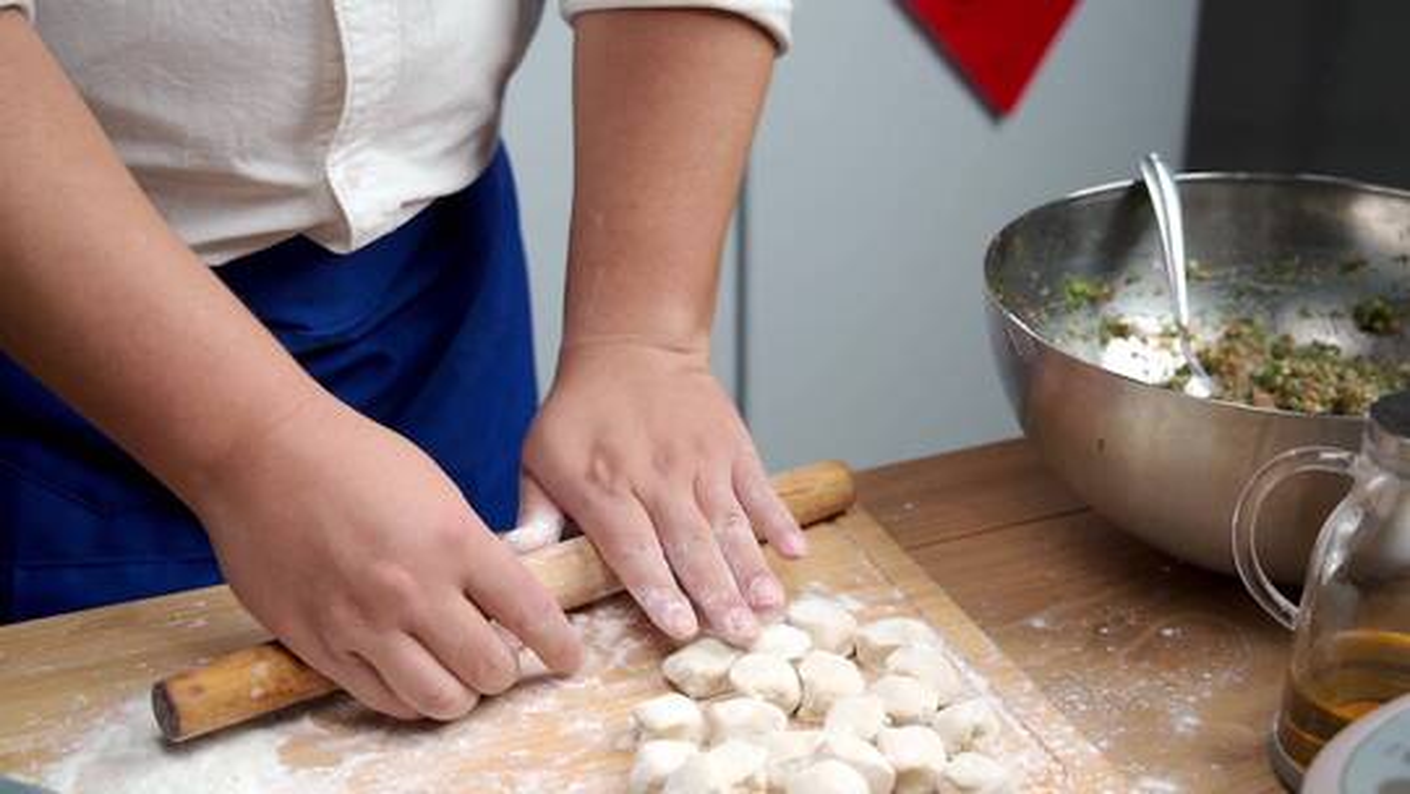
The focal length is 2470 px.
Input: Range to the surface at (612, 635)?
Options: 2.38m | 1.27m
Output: 1.27m
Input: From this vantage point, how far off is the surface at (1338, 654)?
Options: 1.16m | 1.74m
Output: 1.16m
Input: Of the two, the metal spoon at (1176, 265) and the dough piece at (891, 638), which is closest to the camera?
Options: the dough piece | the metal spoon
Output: the dough piece
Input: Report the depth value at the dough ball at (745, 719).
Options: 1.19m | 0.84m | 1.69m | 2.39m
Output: 1.19m
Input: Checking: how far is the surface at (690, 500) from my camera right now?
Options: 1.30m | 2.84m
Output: 1.30m
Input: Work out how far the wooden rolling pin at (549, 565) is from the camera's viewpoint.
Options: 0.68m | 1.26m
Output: 1.26m
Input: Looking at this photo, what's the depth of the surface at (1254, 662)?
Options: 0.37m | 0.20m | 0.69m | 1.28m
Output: 1.28m
